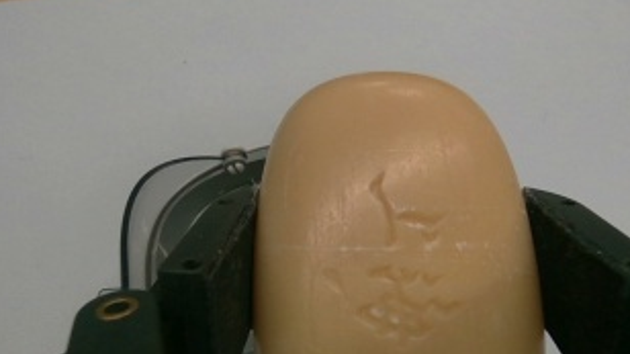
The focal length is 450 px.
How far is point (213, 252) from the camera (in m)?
0.071
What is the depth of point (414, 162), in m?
0.084
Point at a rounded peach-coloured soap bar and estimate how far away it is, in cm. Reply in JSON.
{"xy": [399, 316], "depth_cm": 7.4}
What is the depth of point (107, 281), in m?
0.194
